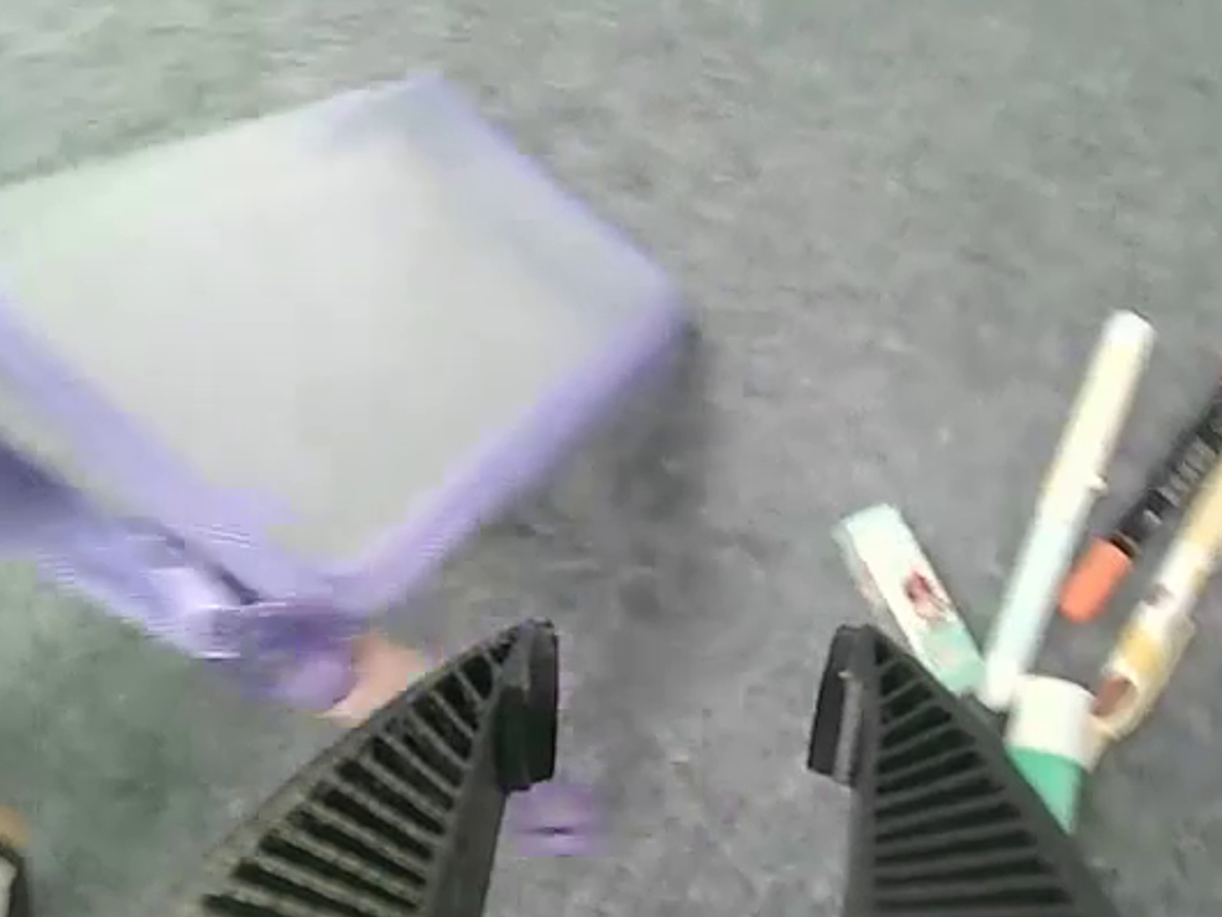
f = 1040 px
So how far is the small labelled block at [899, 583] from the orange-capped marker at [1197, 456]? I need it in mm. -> It comes to 113 mm.
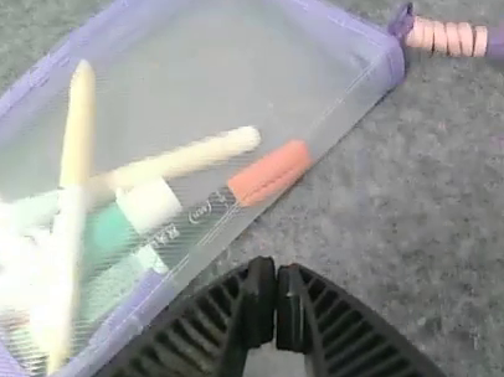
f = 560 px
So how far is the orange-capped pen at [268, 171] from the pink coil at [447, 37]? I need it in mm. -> It comes to 125 mm.
